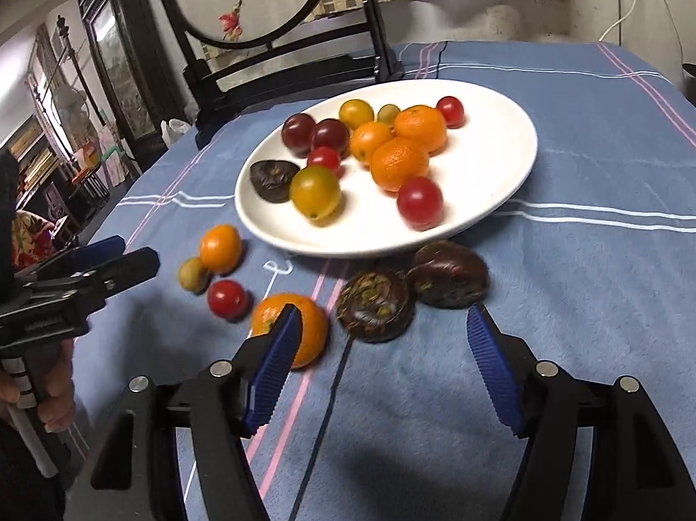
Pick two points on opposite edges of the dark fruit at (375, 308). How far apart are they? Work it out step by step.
Physical size ≈ 4.0 cm
Edge pixels: (357, 275), (392, 339)
Size in pixels = √((392 - 357)² + (339 - 275)²) = 73 px
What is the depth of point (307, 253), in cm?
16.9
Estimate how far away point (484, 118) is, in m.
0.269
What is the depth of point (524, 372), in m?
0.074
